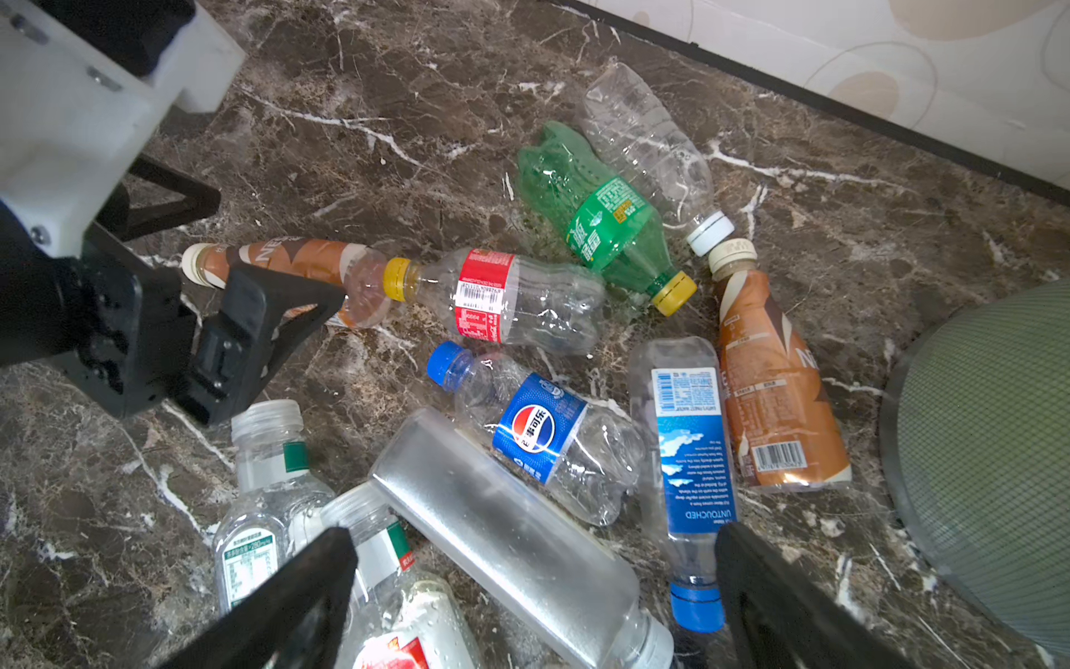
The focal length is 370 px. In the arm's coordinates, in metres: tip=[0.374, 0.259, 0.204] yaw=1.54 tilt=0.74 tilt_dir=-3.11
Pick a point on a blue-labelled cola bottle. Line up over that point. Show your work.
Blue-labelled cola bottle: pixel (538, 428)
Spot straight below the gripper: (543, 483)
Gap right in the image ~ -0.002 m
Gap up in the image ~ 0.031 m
Image right, in the arm's axes = (cos(yaw), sin(yaw)) = (cos(1.54), sin(1.54)) = (0.031, 1.000)
Image up, in the arm's axes = (-sin(yaw), cos(yaw)) = (-1.000, 0.031)
Move = gap right * image right + gap up * image up = -0.002 * (0.031, 1.000) + 0.031 * (-1.000, 0.031) = (-0.031, -0.001) m
Target = tip + move = (0.374, 0.259) + (-0.031, -0.001) = (0.343, 0.258) m
Distance to move = sqrt((-0.031)**2 + (-0.001)**2) = 0.031 m
Lined up before moving (within 0.02 m)? 0.031 >= 0.02, so no
